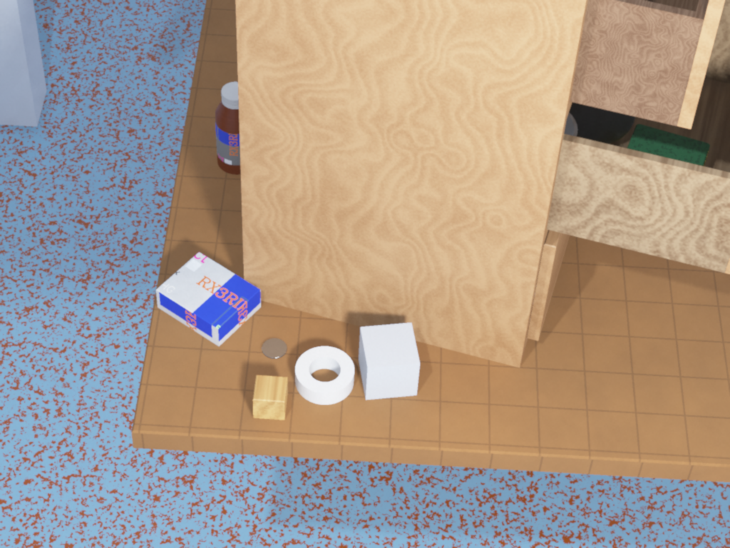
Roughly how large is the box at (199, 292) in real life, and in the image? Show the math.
Real span ≈ 9.0 cm
Edges: (172, 275), (245, 321)
Span in the image = √((245 - 172)² + (321 - 275)²) = 86 px
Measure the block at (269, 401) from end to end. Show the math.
Real span ≈ 4.1 cm
Edges: (268, 418), (271, 376)
Span in the image = √((271 - 268)² + (418 - 376)²) = 42 px
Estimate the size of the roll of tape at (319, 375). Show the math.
Real span ≈ 5.8 cm
Edges: (295, 375), (353, 375)
Span in the image = 353 - 295 = 58 px
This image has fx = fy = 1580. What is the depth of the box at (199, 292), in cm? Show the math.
Depth = focal length · real span / span in the image = 1580 · 9.0 / 86 = 165.3 cm
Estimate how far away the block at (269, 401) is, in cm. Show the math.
Depth = focal length · real span / span in the image = 1580 · 4.1 / 42 = 154.2 cm
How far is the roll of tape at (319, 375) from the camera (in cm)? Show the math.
Depth = focal length · real span / span in the image = 1580 · 5.8 / 58 = 158.0 cm
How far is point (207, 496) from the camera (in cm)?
249.1
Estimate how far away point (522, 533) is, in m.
2.468
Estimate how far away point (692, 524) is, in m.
2.491
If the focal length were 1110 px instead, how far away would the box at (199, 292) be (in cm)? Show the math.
Depth = focal length · real span / span in the image = 1110 · 9.0 / 86 = 116.2 cm
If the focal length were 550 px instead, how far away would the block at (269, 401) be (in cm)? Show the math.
Depth = focal length · real span / span in the image = 550 · 4.1 / 42 = 53.7 cm
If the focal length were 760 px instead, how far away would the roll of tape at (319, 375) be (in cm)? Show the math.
Depth = focal length · real span / span in the image = 760 · 5.8 / 58 = 76.0 cm
